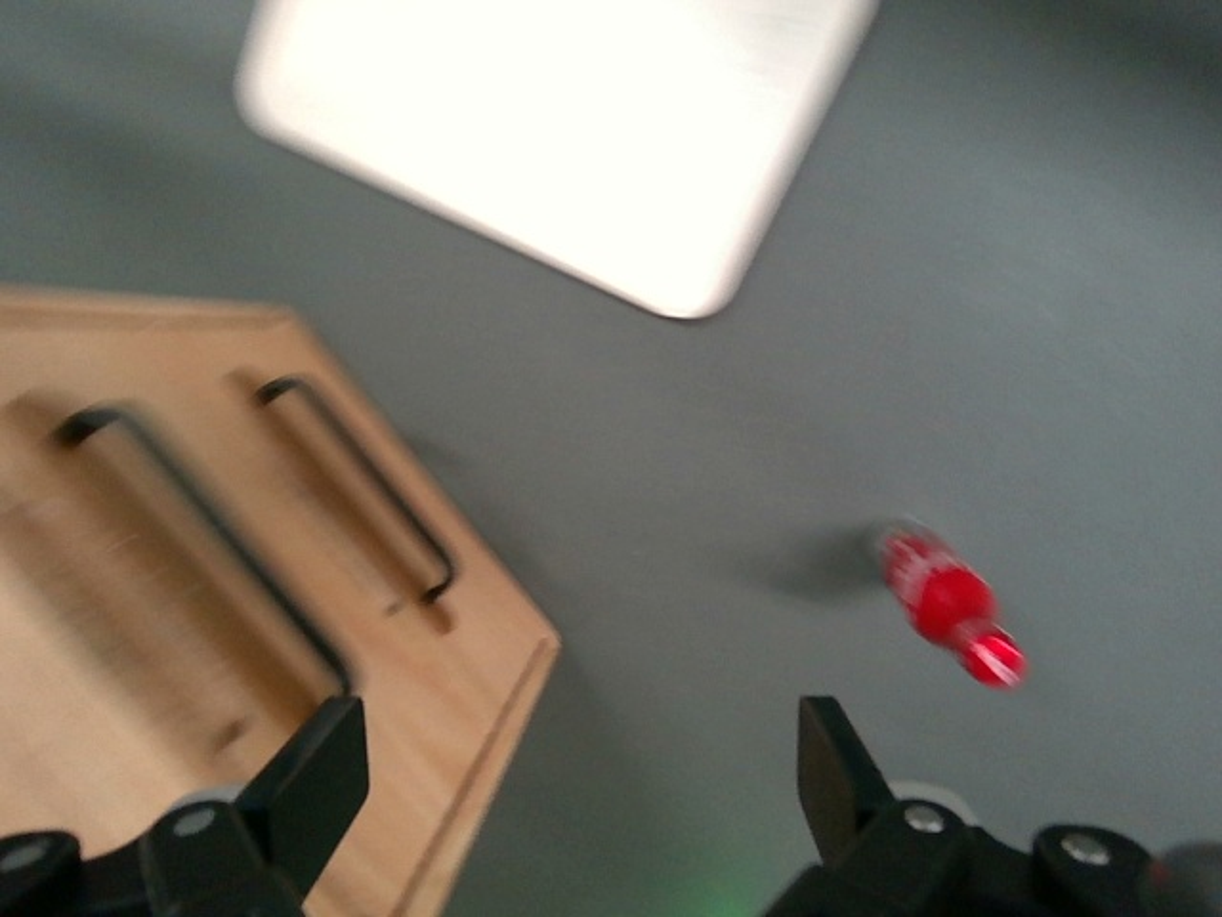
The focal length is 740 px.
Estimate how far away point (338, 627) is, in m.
0.389
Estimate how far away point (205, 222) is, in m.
0.575
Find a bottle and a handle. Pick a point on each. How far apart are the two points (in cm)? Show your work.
Bottle: at (948, 602), depth ≈ 44.2 cm
Handle: at (96, 419), depth ≈ 31.7 cm
Offset across the image ≈ 43.8 cm
Depth offset = 44.2 − 31.7 = 12.5 cm
Distance = √(offset across the image² + depth offset²) = √(43.8² + 12.5²) = 45.5 cm
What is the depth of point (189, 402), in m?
0.406
